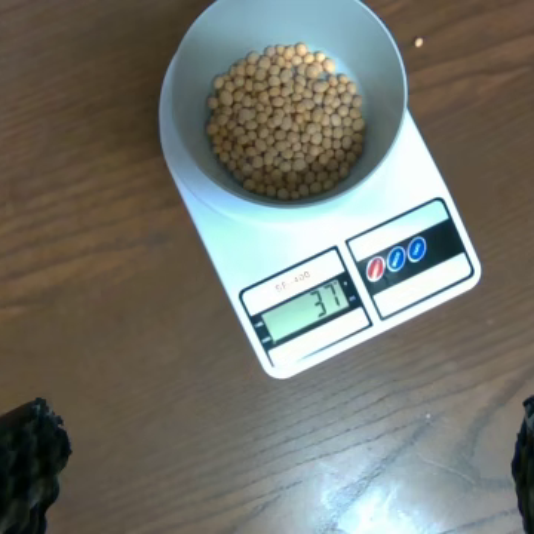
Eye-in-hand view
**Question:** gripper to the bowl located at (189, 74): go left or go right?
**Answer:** left

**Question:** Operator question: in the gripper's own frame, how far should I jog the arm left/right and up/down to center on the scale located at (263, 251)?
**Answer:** left: 18 mm, then down: 49 mm

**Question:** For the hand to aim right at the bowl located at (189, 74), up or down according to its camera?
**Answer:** up

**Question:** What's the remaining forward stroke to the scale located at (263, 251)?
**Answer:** 198 mm

